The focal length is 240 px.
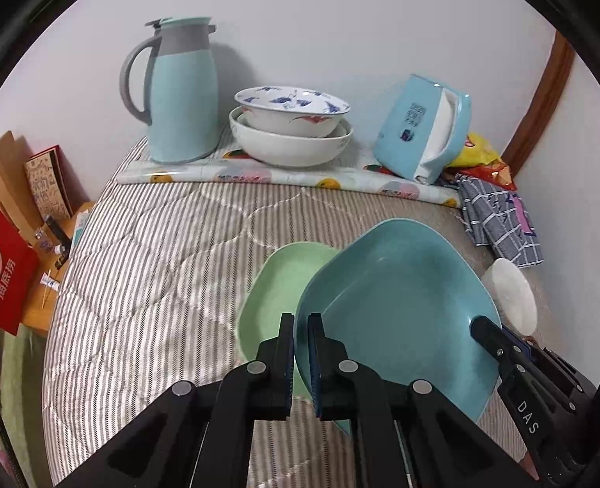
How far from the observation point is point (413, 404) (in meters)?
0.06

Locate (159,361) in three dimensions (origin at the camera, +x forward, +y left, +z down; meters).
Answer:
(0.173, 0.130, 0.106)

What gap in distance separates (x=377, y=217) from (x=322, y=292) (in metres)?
0.24

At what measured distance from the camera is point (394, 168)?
1.327ft

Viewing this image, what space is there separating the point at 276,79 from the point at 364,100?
0.599 feet

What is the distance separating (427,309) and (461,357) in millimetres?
48

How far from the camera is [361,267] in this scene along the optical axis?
5.91 inches

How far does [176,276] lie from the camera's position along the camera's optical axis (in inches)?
9.06

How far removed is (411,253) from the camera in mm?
163

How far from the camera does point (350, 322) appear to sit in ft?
0.45

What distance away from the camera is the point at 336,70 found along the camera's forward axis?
36.8cm

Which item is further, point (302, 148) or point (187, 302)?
point (302, 148)

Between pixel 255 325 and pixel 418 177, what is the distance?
14.44 inches

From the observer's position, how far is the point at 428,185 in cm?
37.5

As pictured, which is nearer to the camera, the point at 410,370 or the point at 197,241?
the point at 410,370

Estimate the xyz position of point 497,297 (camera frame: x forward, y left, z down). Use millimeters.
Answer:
(213, -240, 60)

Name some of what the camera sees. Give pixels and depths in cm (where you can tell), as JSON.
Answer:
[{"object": "rolled patterned mat", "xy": [288, 179], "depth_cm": 32.9}, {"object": "red bag", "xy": [11, 277]}, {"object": "light green plate", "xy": [276, 285], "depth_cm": 22.6}, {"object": "teal kettle", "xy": [183, 102], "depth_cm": 26.8}]

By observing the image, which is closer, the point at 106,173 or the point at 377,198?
the point at 377,198
